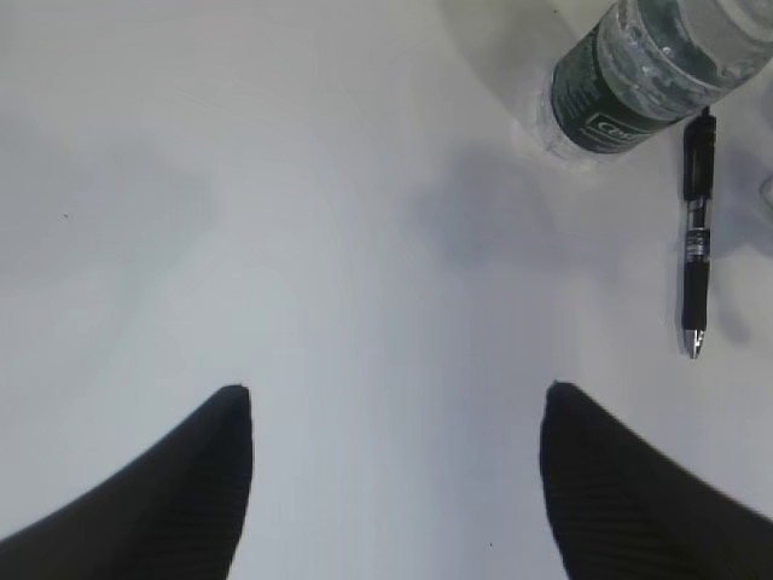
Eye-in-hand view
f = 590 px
Pulled directly away from the camera, would the pen at (702, 132) lead the way ahead of the bottle at (658, 61)?

yes

Would it be accurate to say the pen at (702, 132) is farther from the camera than the bottle at (658, 61)?

yes

